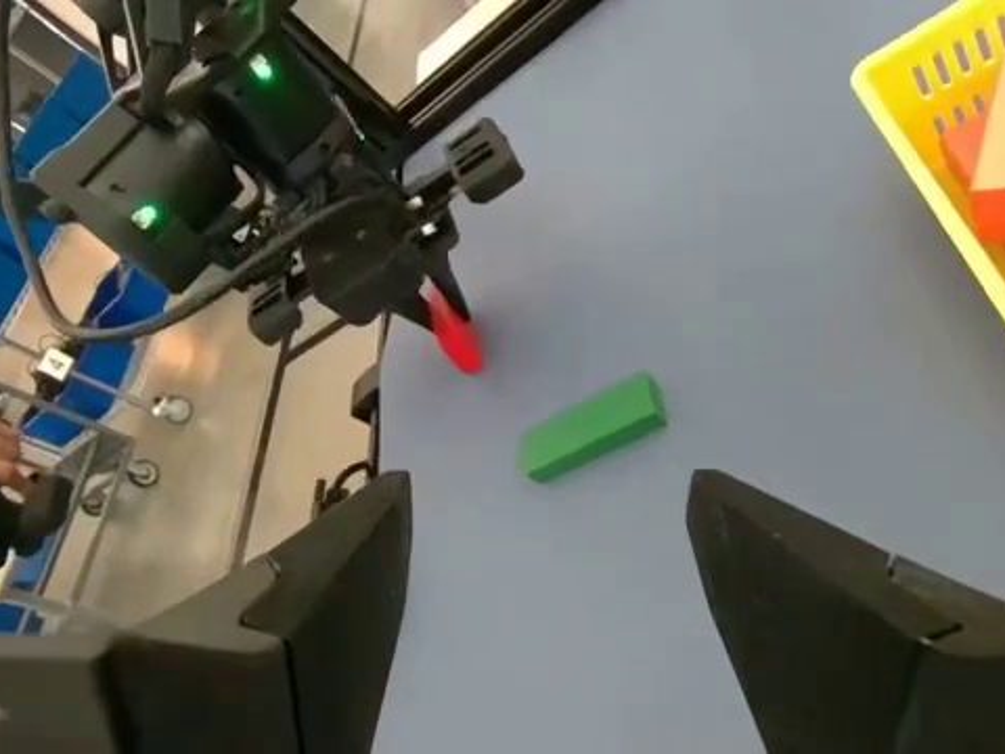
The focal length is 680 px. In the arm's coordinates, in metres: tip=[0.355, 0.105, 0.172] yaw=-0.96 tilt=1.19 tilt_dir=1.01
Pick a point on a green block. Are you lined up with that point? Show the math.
Green block: pixel (593, 426)
Spot straight below the gripper: (907, 694)
Error right in the image ≈ -0.089 m
Error up in the image ≈ 0.132 m
Image right, in the arm's axes = (cos(yaw), sin(yaw)) = (cos(-0.96), sin(-0.96)) = (0.574, -0.819)
Image up, in the arm's axes = (-sin(yaw), cos(yaw)) = (0.819, 0.574)
Move = error right * image right + error up * image up = -0.089 * (0.574, -0.819) + 0.132 * (0.819, 0.574) = (0.057, 0.149) m
Goal = tip + move = (0.355, 0.105) + (0.057, 0.149) = (0.412, 0.254) m
Length of the move = sqrt(0.057^2 + 0.149^2) = 0.160 m
Lined up (within 0.02 m)? 0.160 >= 0.02, so no
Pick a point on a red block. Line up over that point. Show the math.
Red block: pixel (455, 334)
Spot straight below the gripper: (907, 694)
Error right in the image ≈ -0.174 m
Error up in the image ≈ 0.236 m
Image right, in the arm's axes = (cos(yaw), sin(yaw)) = (cos(-0.96), sin(-0.96)) = (0.574, -0.819)
Image up, in the arm's axes = (-sin(yaw), cos(yaw)) = (0.819, 0.574)
Move = error right * image right + error up * image up = -0.174 * (0.574, -0.819) + 0.236 * (0.819, 0.574) = (0.093, 0.278) m
Goal = tip + move = (0.355, 0.105) + (0.093, 0.278) = (0.448, 0.383) m
Length of the move = sqrt(0.093^2 + 0.278^2) = 0.293 m
Lined up already (within 0.02 m)? 0.293 >= 0.02, so no
